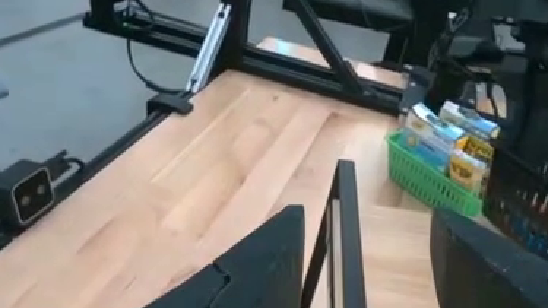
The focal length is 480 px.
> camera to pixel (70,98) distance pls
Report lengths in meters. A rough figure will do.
I'd estimate 2.26 m.
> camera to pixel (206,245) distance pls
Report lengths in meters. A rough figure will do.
I'd estimate 0.48 m.
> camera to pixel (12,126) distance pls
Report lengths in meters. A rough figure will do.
I'd estimate 2.03 m.
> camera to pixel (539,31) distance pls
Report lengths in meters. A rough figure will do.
I'd estimate 0.29 m.
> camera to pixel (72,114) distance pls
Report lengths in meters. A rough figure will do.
I'd estimate 2.15 m.
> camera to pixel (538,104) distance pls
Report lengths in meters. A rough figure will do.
I'd estimate 0.30 m.
